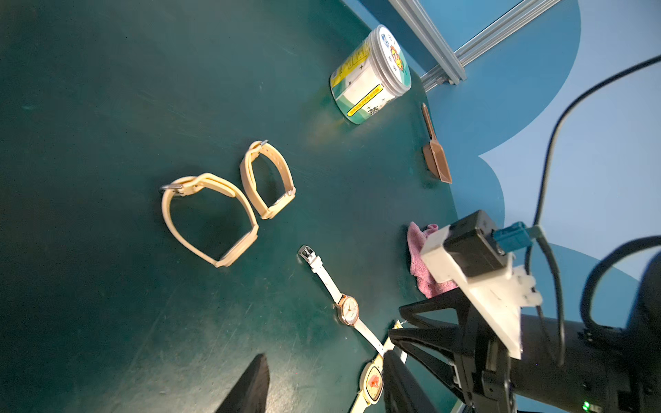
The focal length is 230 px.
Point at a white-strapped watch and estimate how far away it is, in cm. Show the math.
Position in the image: (345, 302)
Edges: (307, 246), (366, 338)
Apparent size = sqrt((366 - 307)^2 + (338 - 246)^2) = 109 px
Actual size: about 12.4 cm
Depth = focal length * actual size / apparent size = 230 * 12.4 / 109 = 26.2 cm
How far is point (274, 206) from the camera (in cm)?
19.7
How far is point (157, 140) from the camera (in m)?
0.170
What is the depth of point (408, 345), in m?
0.238
